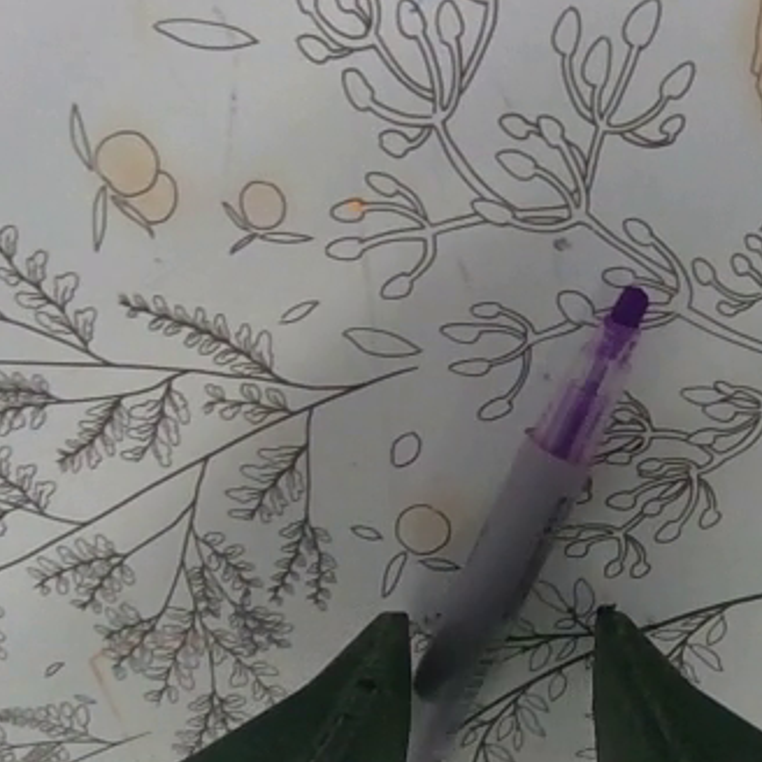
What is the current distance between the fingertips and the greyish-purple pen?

0.008 metres

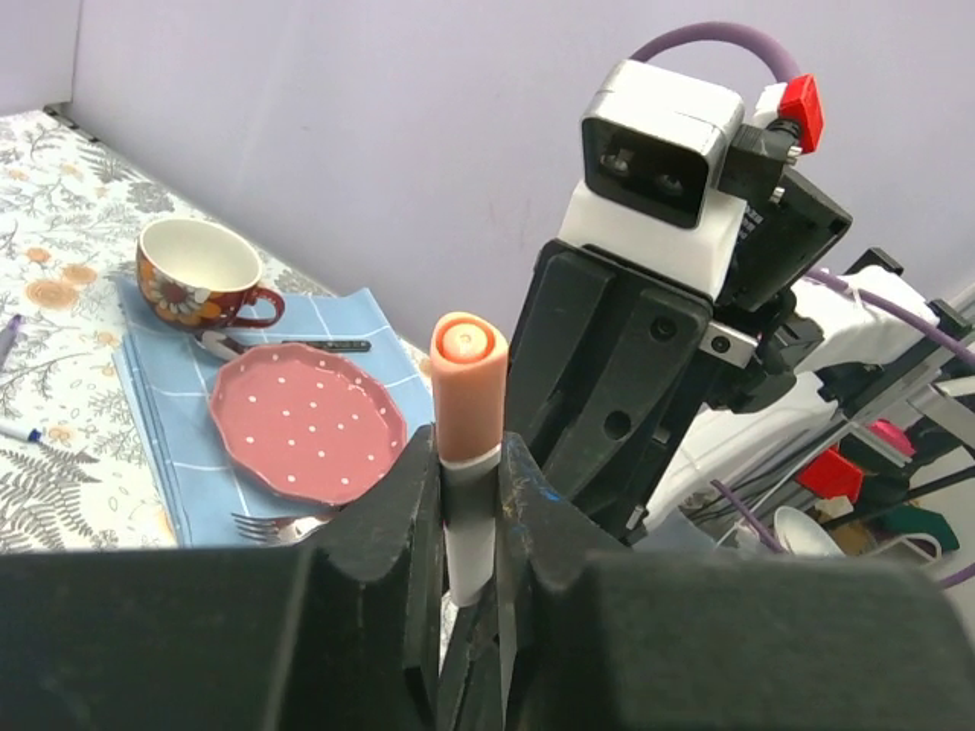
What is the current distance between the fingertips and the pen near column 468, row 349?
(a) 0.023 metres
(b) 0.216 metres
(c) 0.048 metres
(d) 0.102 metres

(c) 0.048 metres

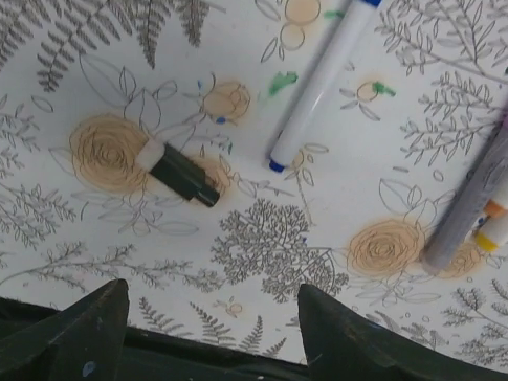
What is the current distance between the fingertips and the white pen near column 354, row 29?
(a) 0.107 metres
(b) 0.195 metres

(a) 0.107 metres

